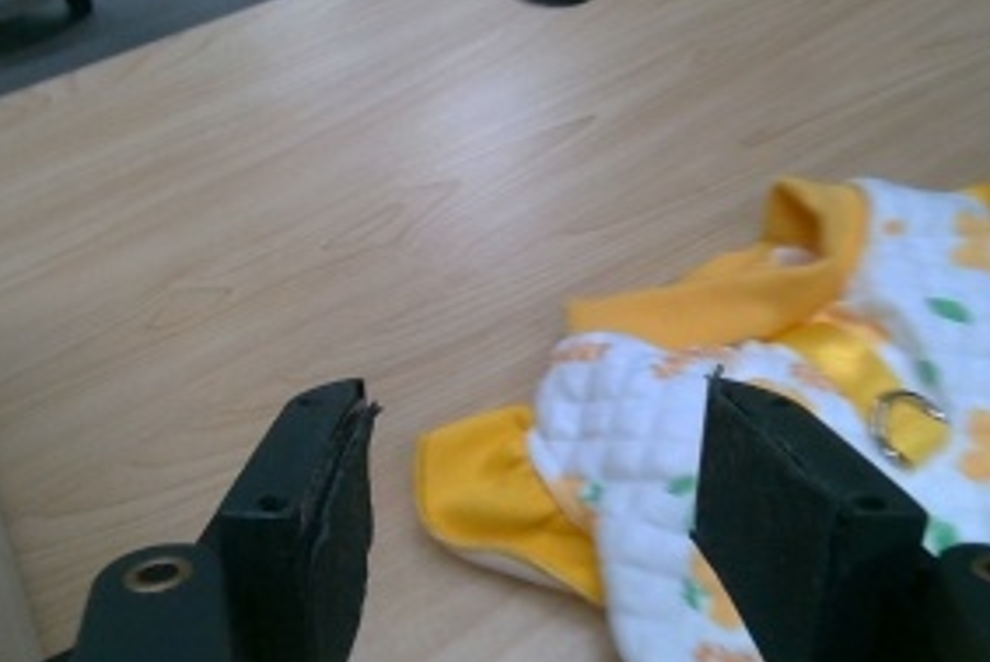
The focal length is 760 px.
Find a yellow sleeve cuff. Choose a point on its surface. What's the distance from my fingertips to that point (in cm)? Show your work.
Where the fingertips would meet: pixel (523, 446), depth: about 11.4 cm
Yellow sleeve cuff: pixel (488, 499), depth: about 20.4 cm
Forward = object depth - fingertip depth = 20.4 - 11.4 = 9.0 cm
Right of the fingertips: about -0.2 cm
Down from the fingertips: about 2.0 cm
Straight-line distance = sqrt(forward^2 + right^2 + down^2) = sqrt(9.0^2 + (-0.2)^2 + 2.0^2) = 9.2 cm
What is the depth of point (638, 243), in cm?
27.9
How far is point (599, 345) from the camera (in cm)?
22.0
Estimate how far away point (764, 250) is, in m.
0.267
